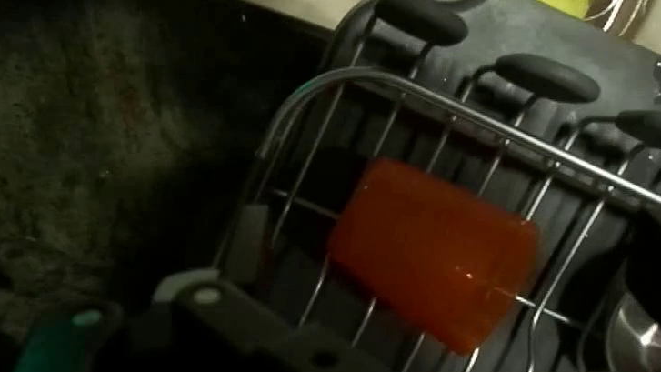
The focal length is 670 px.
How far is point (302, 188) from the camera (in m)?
0.380
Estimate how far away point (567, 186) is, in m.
0.376
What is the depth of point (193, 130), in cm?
41.9
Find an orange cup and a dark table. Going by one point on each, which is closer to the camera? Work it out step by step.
Orange cup: pixel (434, 246), depth ≈ 31.1 cm
Dark table: pixel (118, 115), depth ≈ 42.1 cm
Comparison: 31.1 < 42.1
Closer: orange cup
